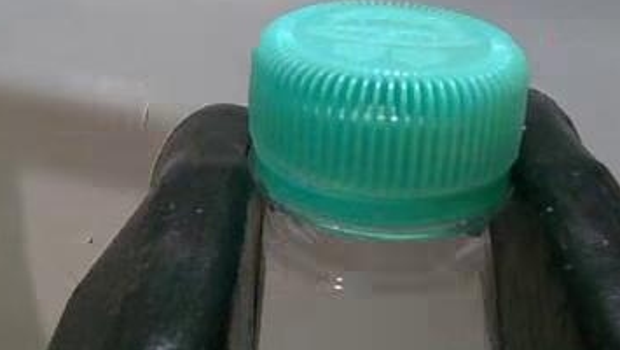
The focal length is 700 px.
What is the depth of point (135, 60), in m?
0.20
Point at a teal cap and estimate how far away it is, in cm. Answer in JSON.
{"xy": [386, 111], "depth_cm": 6.7}
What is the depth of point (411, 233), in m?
0.07
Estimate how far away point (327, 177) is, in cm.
7.1
